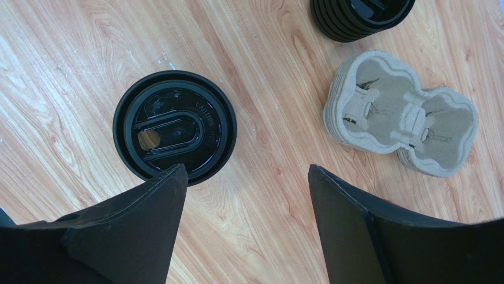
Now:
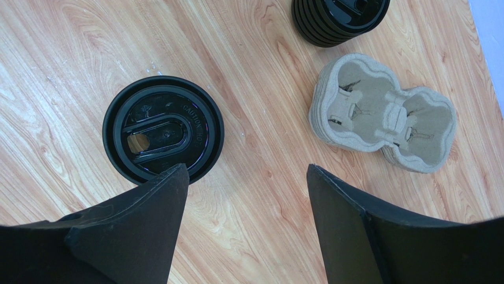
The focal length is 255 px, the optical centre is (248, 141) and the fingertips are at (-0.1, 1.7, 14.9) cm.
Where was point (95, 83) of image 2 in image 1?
[106, 73]
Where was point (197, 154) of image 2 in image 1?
[208, 153]
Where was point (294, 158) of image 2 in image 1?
[305, 156]
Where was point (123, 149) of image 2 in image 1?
[133, 146]
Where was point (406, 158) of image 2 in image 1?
[422, 161]
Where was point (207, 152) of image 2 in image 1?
[219, 151]
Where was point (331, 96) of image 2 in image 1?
[347, 95]
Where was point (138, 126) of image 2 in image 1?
[150, 123]
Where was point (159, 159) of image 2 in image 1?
[169, 157]
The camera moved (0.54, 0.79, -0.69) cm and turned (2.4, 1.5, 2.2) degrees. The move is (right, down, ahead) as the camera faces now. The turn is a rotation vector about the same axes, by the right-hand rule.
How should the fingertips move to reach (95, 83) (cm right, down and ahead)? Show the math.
Same point in image 1: (106, 73)
Lens distortion: small
Corrected for the turn = (106, 73) rotated by (-2.4, -1.5, -2.2) degrees = (96, 89)
Parallax in y = 89 − 83 = 6 px, too small to triangulate
Depth ≈ 26.0 cm
Right of the camera ≈ -15.8 cm
Down from the camera ≈ -5.9 cm
From the fingertips = (right, down, depth) − fingertips = (-15.8, -5.9, 26.0) − (-0.1, 1.7, 14.9) = (-15.7, -7.6, 11.1) cm
If I closed now, would that point be between the fingertips? no
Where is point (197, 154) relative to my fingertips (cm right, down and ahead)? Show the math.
Same point in image 1: (208, 153)
Lens distortion: small
Corrected for the turn = (208, 153) rotated by (-2.4, -1.5, -2.2) degrees = (202, 165)
Parallax in y = 165 − 154 = 11 px
Pixels from centre = 165 − 141 = 24 px
Depth = (focal length × move down − pixels from centre × move ahead) ÷ parallax = (255 × 0.79 − 24 × (-0.69)) ÷ 11 = (201.45 − (-16.56)) ÷ 11 = 218.01 ÷ 11 = 19.8 cm
Right of the camera = (x − centre x) × depth ÷ focal length = (197 − 248) × 19.8 ÷ 255 = -4.0 cm
Down from the camera = (y − centre y) × depth ÷ focal length = (154 − 141) × 19.8 ÷ 255 = 1.0 cm
From the fingertips = (right, down, depth) − fingertips = (-4.0, 1.0, 19.8) − (-0.1, 1.7, 14.9) = (-3.9, -0.7, 4.9) cm
If I closed now, would that point be between the fingertips? no
